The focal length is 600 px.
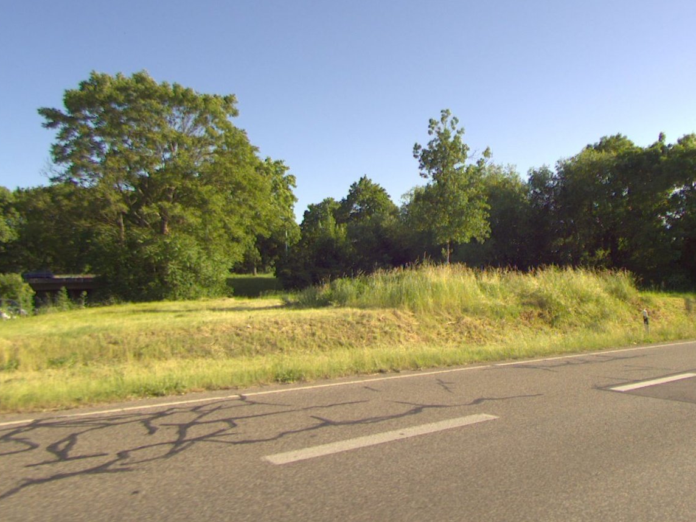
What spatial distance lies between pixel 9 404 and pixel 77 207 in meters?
32.9

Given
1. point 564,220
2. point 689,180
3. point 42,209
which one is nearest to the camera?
point 42,209

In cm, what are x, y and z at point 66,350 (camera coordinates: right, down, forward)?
(-561, 173, 1239)

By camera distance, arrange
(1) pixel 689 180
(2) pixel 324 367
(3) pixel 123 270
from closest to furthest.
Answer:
(2) pixel 324 367 < (3) pixel 123 270 < (1) pixel 689 180

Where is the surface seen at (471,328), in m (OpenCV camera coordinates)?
(3.92, 2.06, 18.77)

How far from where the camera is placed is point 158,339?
537 inches

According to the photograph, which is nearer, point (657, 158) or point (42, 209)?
point (42, 209)

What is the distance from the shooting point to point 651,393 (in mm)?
8466

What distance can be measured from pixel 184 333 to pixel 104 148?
29.8 metres

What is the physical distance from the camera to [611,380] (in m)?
9.69

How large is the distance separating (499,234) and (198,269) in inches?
965

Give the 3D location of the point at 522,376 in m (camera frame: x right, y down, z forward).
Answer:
(3.04, 1.92, 10.22)

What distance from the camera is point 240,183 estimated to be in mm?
41749

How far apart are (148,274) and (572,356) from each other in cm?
2931

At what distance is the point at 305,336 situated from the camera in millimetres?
15616

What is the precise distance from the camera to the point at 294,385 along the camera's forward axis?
9552 millimetres

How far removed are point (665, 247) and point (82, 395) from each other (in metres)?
43.0

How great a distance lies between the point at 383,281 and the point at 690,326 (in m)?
10.6

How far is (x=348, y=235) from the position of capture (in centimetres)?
6953

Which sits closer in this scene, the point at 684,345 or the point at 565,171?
the point at 684,345

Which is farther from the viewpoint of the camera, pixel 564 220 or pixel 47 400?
pixel 564 220

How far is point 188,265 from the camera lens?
39.4 m

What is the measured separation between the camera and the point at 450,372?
11.0m
